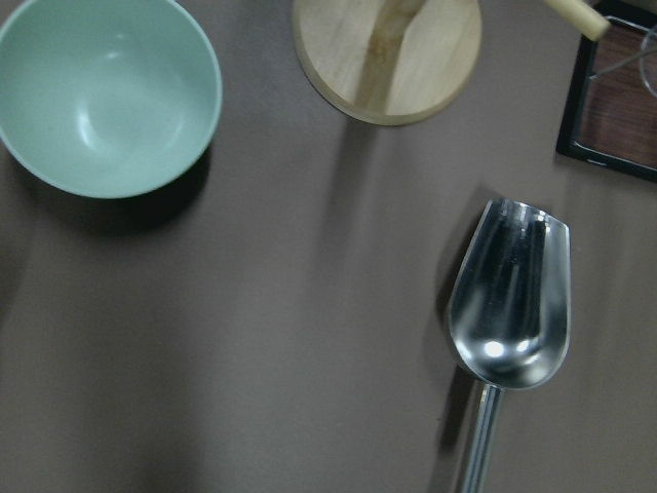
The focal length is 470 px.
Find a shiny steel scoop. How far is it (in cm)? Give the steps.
Location: (509, 303)
Endpoints: (454, 346), (567, 346)
Size in the image = 567 - 454 = 113 px
Actual size ~ 8.7 cm
Distance = focal length * actual size / size in the image = 470 * 8.7 / 113 = 36.2 cm
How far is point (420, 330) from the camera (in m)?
0.376
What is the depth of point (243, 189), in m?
0.353
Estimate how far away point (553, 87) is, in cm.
39.4
